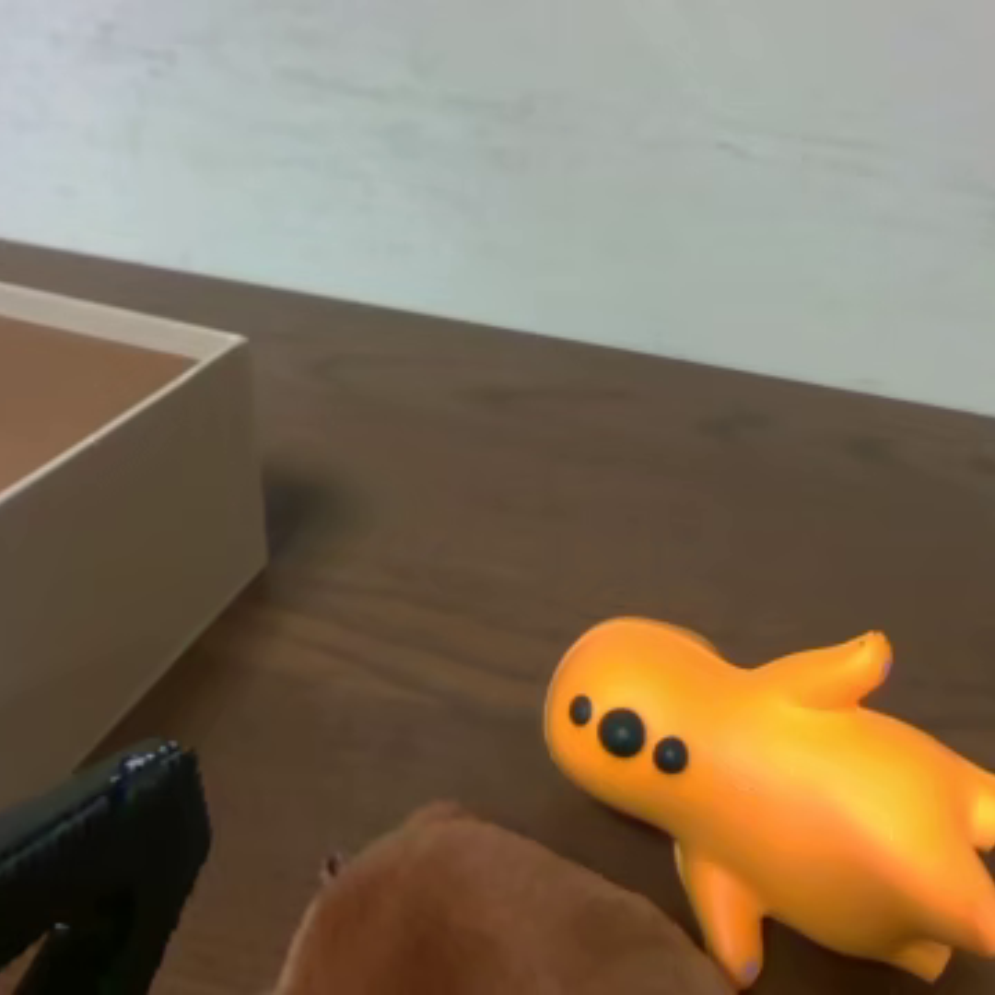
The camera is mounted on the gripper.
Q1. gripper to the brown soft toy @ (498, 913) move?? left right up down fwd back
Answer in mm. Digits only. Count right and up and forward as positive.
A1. [-25, -90, 65]

